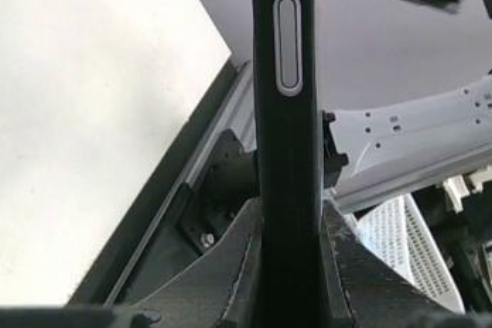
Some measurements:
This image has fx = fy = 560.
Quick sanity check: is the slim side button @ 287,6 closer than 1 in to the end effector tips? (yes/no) No.
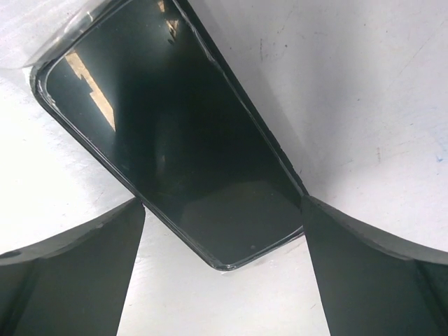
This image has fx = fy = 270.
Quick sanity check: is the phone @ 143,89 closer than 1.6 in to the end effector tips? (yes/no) No.
